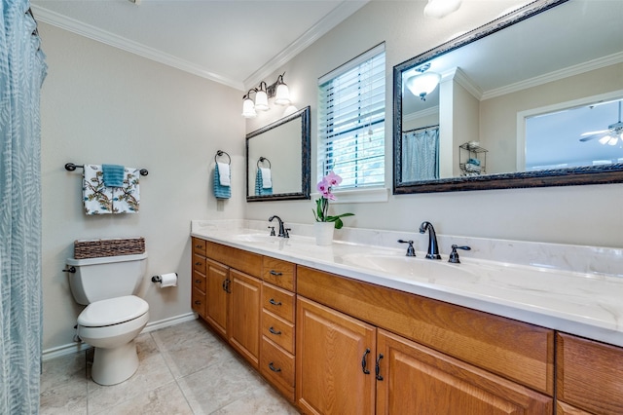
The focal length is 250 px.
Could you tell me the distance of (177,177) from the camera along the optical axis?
92.4 inches

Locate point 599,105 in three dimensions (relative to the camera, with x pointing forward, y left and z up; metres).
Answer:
(0.90, -1.02, 0.36)

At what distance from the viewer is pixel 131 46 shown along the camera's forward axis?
2113 mm

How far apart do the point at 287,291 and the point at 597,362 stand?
1.06 meters

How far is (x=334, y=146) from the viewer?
188 cm

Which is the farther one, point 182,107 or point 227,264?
point 182,107

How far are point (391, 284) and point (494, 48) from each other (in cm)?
113

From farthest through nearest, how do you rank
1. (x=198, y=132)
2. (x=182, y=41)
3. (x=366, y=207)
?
(x=198, y=132) → (x=182, y=41) → (x=366, y=207)

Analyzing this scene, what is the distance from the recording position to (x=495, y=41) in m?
1.11

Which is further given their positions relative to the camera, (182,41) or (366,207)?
(182,41)

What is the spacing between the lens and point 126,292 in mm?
1940

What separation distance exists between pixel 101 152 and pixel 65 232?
2.12ft

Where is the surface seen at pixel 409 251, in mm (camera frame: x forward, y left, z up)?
(1283, -495, -224)

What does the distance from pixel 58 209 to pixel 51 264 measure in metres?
0.39

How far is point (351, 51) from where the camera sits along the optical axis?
1.70m

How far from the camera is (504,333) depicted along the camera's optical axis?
2.11 feet

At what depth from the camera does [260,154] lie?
2.55 m

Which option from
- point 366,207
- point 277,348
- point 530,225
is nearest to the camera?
point 530,225

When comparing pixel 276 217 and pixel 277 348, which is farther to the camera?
pixel 276 217

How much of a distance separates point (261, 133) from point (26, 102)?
175cm

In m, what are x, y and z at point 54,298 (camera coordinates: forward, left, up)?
(1.83, 1.85, -0.66)

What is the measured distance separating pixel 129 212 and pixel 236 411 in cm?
164

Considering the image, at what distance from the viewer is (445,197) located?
1.26 meters
